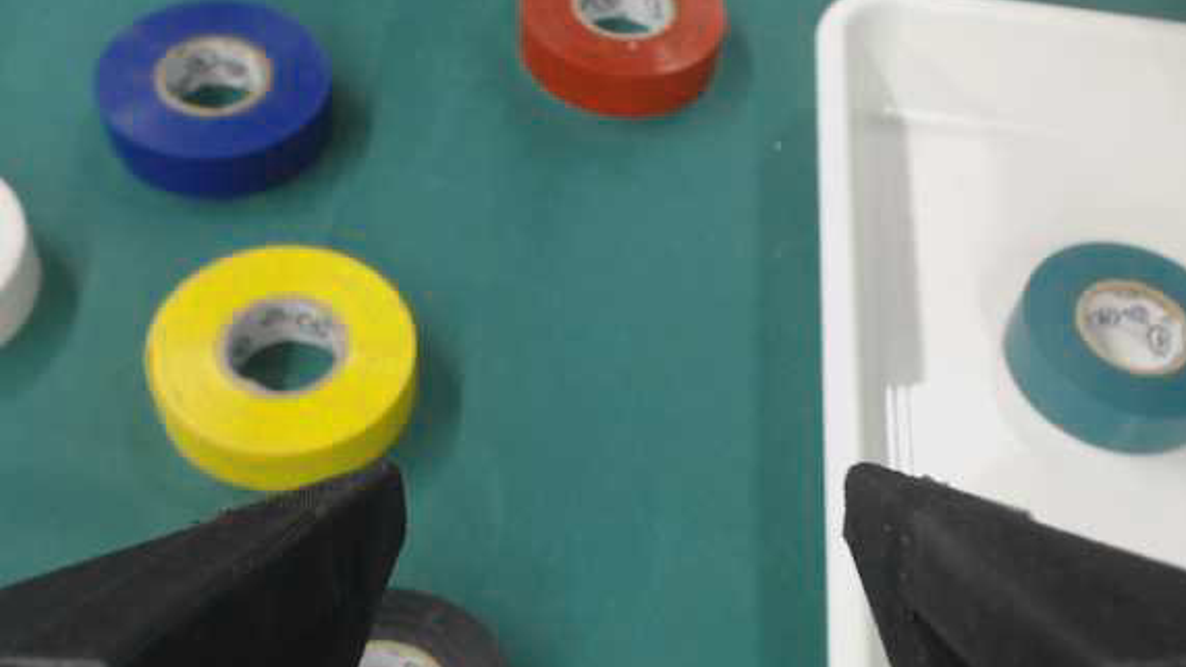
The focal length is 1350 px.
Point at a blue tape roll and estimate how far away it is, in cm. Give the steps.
Location: (214, 90)
Edge pixels: (98, 98), (329, 98)
Apparent size = 329 - 98 = 231 px
True size ~ 6.8 cm
Depth = focal length * true size / apparent size = 1350 * 6.8 / 231 = 39.7 cm
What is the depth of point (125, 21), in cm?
45.0
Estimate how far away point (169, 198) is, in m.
0.411
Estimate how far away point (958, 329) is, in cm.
42.2
